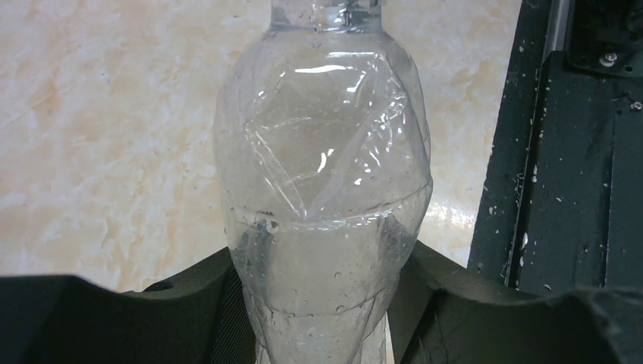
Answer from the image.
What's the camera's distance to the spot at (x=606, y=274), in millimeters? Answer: 258
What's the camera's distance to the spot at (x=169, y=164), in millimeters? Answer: 313
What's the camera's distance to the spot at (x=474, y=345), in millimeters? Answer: 61
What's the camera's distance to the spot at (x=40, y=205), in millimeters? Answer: 305
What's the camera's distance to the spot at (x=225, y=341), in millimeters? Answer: 78
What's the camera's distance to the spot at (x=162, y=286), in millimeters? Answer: 76
